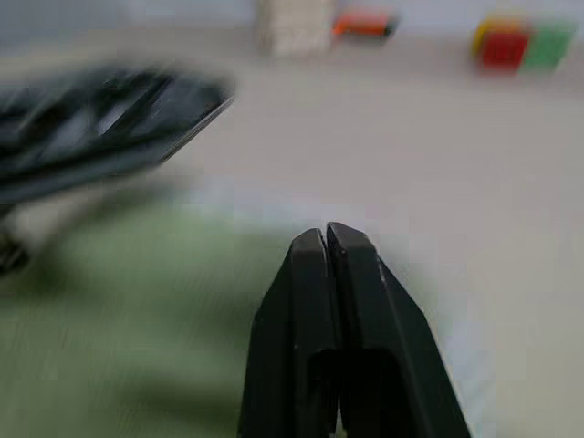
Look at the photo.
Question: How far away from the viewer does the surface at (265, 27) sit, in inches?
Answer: approx. 16.7 inches

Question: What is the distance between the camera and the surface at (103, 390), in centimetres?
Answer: approx. 11.9 centimetres

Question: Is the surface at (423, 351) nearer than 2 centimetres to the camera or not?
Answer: no

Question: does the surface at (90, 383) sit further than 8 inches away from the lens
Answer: no

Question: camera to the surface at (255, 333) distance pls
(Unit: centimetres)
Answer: approx. 6.3 centimetres

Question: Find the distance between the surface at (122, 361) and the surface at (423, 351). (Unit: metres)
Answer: approx. 0.107 metres

